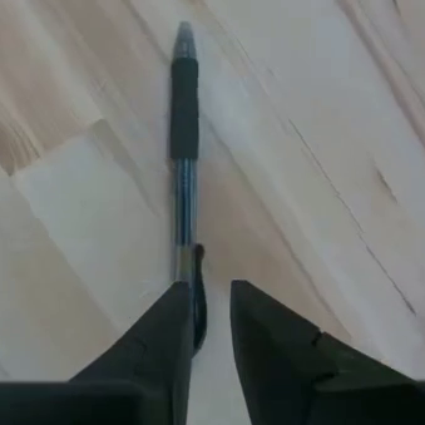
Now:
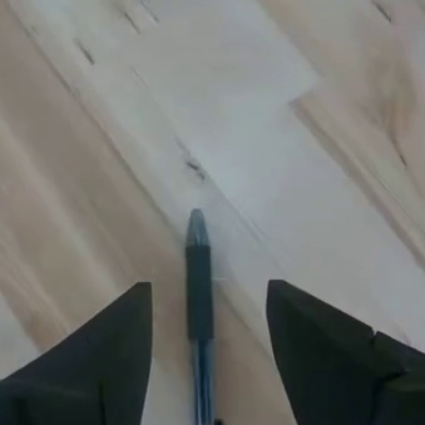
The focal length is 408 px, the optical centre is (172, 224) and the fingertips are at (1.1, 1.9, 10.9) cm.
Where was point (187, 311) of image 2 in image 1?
[169, 131]
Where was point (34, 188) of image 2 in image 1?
out of view
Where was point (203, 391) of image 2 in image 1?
[184, 213]
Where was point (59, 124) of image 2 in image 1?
out of view
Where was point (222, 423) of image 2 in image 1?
[202, 247]
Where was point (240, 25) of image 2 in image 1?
out of view
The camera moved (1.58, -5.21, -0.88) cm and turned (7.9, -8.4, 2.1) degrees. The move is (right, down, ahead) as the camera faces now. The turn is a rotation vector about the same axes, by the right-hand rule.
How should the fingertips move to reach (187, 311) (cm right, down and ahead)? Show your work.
In image 1: (169, 131)
Lens distortion: small
Corrected for the turn = (169, 131) rotated by (-7.9, 8.4, -2.1) degrees = (226, 187)
Shift in y = 187 - 311 = -124 px
Pixels from centre = 187 - 224 = -37 px
Depth = (focal length * move down - pixels from centre * move ahead) / shift = (408 * (-5.21) - (-37) * (-0.88)) / (-124) = (-2125.68 - 32.56) / (-124) = -2158.24 / (-124) = 17.4 cm
Right of the camera = (x - centre x) * depth / focal length = (187 - 172) * 17.4 / 408 = 0.6 cm
Down from the camera = (y - centre y) * depth / focal length = (311 - 224) * 17.4 / 408 = 3.7 cm
From the fingertips = (right, down, depth) - fingertips = (0.6, 3.7, 17.4) - (1.1, 1.9, 10.9) = (-0.5, 1.8, 6.5) cm
Between the fingers? no
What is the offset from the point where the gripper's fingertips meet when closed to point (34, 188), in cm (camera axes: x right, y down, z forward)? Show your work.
In image 1: out of view, so can't triangulate
Estimated depth ≈ 18.2 cm
Right of the camera = (x - centre x) * depth / focal length = (34 - 172) * 18.2 / 408 = -6.2 cm
Down from the camera = (y - centre y) * depth / focal length = (188 - 224) * 18.2 / 408 = -1.6 cm
From the fingertips = (right, down, depth) - fingertips = (-6.2, -1.6, 18.2) - (1.1, 1.9, 10.9) = (-7.3, -3.5, 7.3) cm
Between the fingers? no
